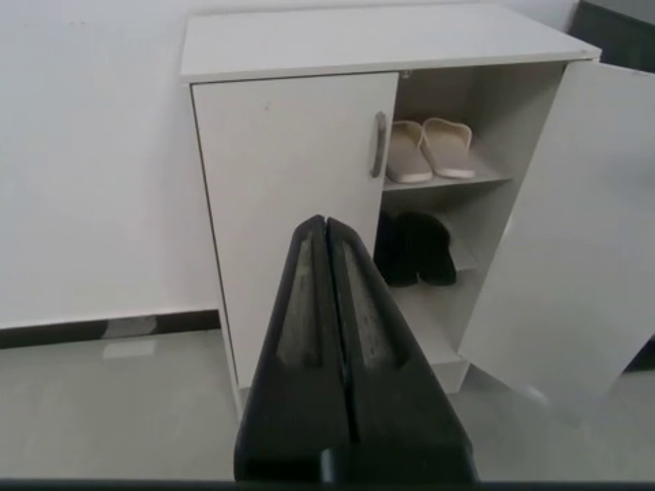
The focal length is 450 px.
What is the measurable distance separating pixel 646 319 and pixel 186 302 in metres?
0.868

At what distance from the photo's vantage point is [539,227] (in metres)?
0.700

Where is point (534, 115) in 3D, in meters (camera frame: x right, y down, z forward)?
(0.292, -0.185, 0.657)

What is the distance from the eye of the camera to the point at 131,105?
72.1 centimetres

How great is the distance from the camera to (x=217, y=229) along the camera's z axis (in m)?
0.606

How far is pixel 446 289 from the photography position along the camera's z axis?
3.209ft

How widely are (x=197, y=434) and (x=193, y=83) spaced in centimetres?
71.5

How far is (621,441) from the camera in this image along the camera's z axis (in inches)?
38.14

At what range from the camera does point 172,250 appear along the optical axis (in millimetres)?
928

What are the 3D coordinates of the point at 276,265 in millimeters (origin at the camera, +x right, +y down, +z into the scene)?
(-79, 30, 674)

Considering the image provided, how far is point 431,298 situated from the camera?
3.404 ft

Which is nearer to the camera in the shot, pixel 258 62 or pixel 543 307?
pixel 258 62

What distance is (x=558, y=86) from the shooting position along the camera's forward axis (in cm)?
60.3

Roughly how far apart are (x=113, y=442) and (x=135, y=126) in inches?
24.80

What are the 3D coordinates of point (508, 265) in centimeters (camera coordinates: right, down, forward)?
(29.9, 3.3, 76.5)

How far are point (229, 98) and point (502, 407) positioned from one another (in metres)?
0.878

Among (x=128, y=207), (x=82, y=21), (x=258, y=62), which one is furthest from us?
(x=128, y=207)

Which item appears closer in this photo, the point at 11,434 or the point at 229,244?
the point at 229,244

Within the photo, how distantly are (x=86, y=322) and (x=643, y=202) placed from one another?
1076mm

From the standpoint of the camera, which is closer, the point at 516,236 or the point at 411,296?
the point at 516,236

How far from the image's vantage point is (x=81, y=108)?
705 millimetres

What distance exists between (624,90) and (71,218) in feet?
2.963

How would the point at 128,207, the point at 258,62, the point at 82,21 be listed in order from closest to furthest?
the point at 258,62 → the point at 82,21 → the point at 128,207
